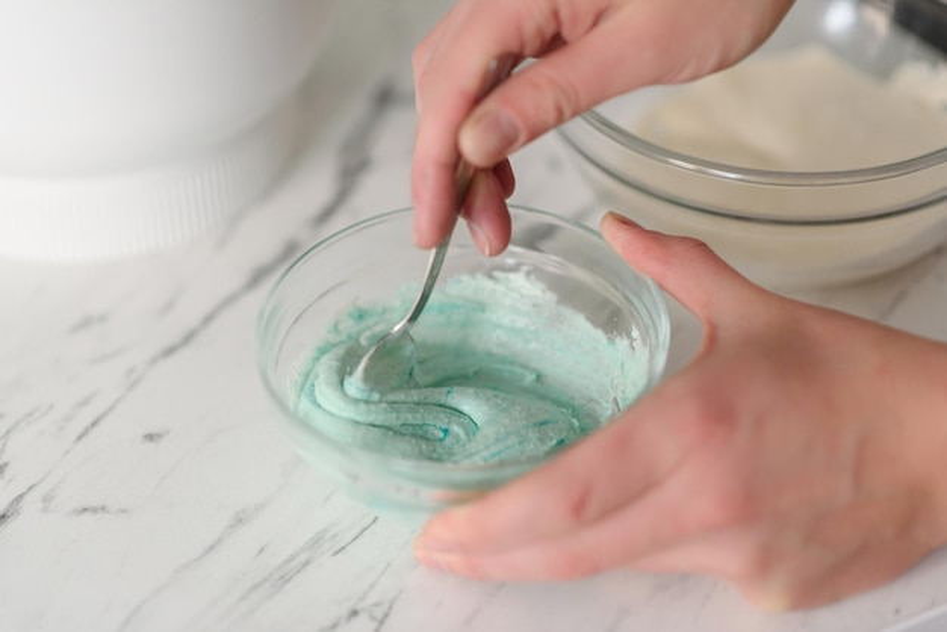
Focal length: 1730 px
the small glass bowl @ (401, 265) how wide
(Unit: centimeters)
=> 12.8
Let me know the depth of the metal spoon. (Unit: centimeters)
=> 52.6
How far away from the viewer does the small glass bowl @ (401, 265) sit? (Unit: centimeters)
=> 57.8
